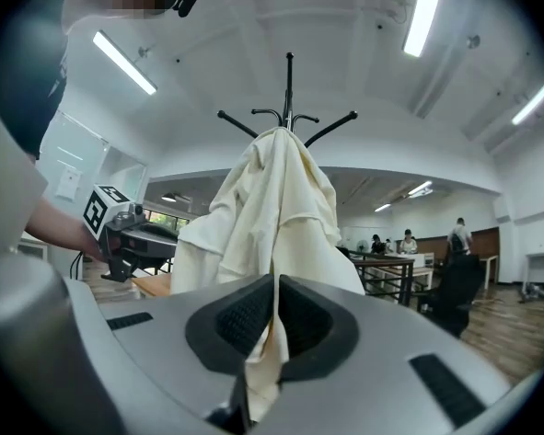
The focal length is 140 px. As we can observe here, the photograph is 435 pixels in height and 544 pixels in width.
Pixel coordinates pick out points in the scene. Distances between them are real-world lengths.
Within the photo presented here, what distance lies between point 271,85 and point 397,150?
2308mm

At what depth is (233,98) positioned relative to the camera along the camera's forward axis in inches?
81.08

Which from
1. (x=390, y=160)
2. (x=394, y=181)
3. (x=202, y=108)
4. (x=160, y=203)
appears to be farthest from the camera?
(x=160, y=203)

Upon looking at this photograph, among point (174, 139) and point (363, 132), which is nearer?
point (363, 132)

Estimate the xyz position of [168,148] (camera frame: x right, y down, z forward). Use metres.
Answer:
(-2.297, -1.491, 2.464)

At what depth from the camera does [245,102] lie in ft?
6.933

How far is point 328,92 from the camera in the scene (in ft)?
5.810

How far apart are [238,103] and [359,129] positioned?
7.229ft

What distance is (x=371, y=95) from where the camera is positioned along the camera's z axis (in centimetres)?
155.8

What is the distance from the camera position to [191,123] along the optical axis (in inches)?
93.72

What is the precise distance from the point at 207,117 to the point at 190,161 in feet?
3.451

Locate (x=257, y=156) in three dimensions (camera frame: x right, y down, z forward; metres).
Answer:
(-0.023, -0.095, 0.205)

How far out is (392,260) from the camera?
136.0 cm

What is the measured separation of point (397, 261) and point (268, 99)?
3.223 meters

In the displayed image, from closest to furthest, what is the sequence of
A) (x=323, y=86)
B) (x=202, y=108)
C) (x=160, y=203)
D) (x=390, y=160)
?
(x=390, y=160)
(x=323, y=86)
(x=202, y=108)
(x=160, y=203)

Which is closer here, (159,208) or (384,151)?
(384,151)

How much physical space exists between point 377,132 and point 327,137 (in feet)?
2.801

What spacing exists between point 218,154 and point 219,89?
4.224ft

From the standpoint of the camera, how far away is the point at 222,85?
5.840ft

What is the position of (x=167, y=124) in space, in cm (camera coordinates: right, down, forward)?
(-239.1, -206.9, 234.5)

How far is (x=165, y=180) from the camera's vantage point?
98.18 inches

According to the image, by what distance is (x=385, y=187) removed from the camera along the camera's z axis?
417.9cm

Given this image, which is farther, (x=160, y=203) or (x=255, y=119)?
(x=160, y=203)
